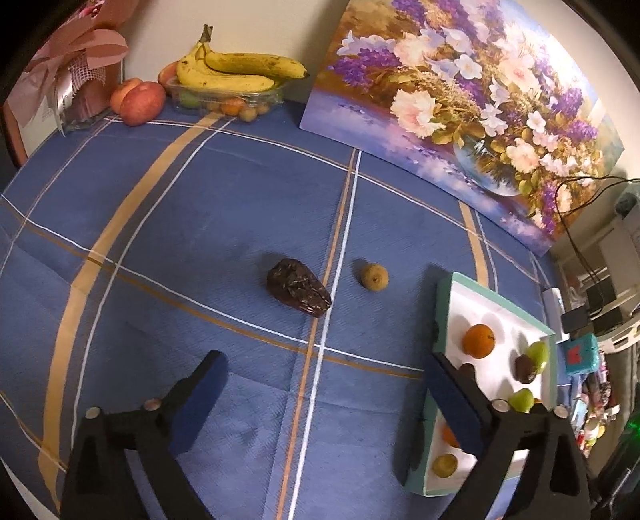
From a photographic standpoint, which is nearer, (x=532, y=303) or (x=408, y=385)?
(x=408, y=385)

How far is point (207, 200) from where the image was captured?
0.714 feet

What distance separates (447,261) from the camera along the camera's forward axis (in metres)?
0.278

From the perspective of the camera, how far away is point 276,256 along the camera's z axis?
0.216m

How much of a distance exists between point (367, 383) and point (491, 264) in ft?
0.888

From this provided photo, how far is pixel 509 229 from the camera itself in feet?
1.242

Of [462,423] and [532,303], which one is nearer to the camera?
[462,423]

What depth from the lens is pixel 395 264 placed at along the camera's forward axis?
0.251 meters

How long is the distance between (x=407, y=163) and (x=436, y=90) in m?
0.131

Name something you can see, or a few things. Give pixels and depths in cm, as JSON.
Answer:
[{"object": "dark wrinkled fruit", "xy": [298, 289], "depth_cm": 18.4}, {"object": "small yellow-brown fruit", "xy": [375, 277], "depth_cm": 21.9}]

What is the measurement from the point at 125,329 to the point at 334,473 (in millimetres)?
204

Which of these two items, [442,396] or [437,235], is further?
[437,235]

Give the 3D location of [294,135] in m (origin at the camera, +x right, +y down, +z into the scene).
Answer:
(-0.041, -0.206, 0.301)

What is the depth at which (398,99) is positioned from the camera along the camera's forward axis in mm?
259

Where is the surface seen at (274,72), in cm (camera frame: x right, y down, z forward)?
(-6.9, -29.2, 24.6)

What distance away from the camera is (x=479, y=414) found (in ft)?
0.208

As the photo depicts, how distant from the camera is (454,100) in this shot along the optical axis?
9.38 inches

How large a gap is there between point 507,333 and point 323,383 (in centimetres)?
27.4
